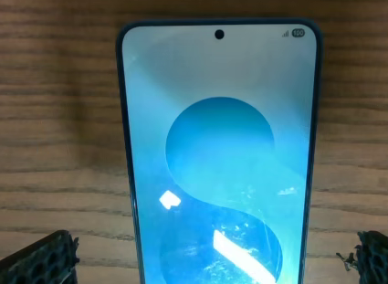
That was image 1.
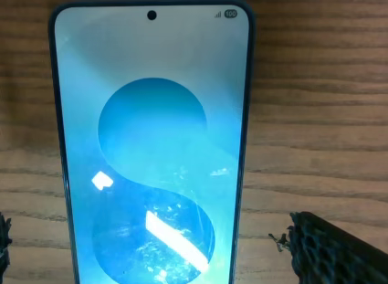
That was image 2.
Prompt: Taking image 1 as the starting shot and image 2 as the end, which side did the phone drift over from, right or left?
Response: Right.

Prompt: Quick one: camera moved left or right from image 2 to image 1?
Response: Left.

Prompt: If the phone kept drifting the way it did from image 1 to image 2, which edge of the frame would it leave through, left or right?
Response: Left.

